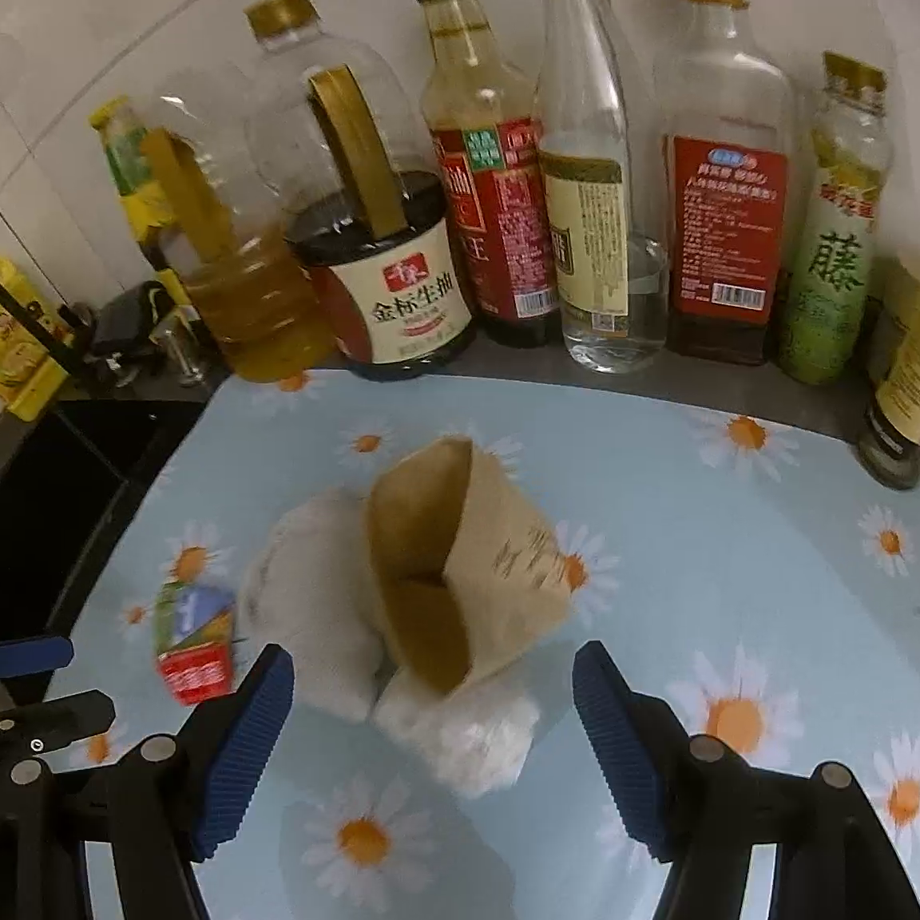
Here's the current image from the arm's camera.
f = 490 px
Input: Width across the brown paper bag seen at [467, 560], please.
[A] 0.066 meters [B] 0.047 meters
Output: [A]
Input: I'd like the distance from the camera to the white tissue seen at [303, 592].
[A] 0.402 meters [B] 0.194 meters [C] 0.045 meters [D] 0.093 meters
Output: [B]
